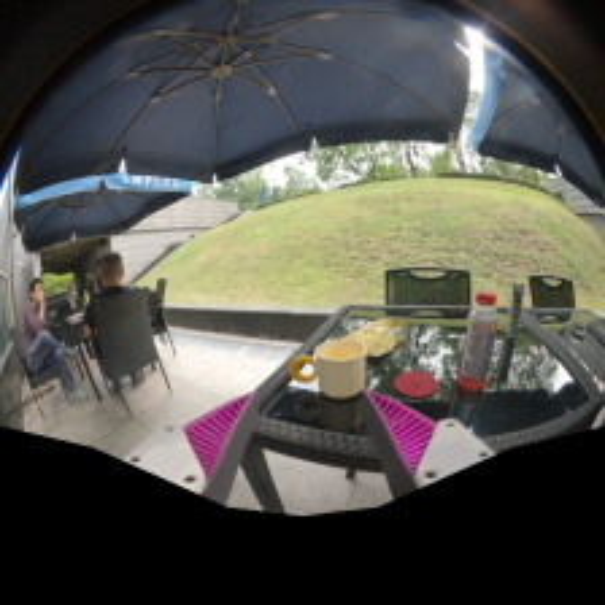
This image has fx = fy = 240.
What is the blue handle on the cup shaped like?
The cup's handle is not blue; it is a yellow-orange ring.

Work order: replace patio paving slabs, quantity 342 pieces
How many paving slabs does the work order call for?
The work order calls for 342 pieces.

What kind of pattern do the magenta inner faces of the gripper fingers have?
Parallel ridges or stripes

Looking at this photo, what's the depth of point <490, 371>? No need to be exact.
roughly 0.37 m

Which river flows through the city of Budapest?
The Danube

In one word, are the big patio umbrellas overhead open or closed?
Open

